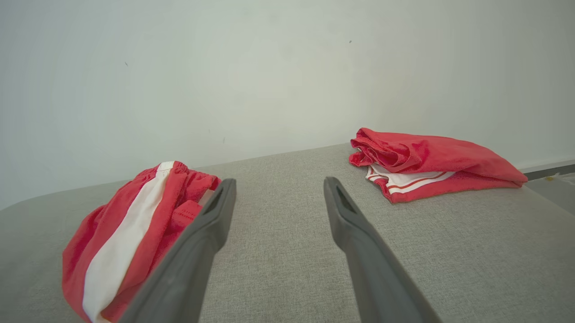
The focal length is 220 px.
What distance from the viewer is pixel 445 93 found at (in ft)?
2.002

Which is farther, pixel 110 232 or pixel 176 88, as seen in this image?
pixel 176 88

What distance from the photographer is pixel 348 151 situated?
1.456 feet

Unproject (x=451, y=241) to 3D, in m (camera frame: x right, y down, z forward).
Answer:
(0.170, 0.066, 0.224)

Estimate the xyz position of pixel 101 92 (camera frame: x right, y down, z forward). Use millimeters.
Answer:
(-497, -228, 564)

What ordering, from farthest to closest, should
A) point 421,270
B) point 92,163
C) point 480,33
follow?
point 92,163 → point 480,33 → point 421,270

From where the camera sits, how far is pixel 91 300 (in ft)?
0.548

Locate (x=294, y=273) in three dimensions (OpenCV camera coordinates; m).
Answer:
(0.006, 0.094, 0.216)

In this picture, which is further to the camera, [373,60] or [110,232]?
[373,60]

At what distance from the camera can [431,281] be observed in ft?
0.631

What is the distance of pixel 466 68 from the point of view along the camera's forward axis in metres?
0.579

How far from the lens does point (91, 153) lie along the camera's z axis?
0.637 meters

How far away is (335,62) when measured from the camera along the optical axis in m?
0.562

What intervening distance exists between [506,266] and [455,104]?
599 mm

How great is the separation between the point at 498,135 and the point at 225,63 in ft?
2.813

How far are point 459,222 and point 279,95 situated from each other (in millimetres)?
496

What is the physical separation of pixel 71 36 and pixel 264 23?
478 millimetres

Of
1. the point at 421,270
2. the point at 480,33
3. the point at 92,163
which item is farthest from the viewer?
the point at 92,163

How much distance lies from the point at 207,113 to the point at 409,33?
0.561 m

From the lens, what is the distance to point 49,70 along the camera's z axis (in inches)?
20.88

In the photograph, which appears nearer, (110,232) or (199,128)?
(110,232)

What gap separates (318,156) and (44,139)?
804mm

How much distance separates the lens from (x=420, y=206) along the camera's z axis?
27.2 centimetres
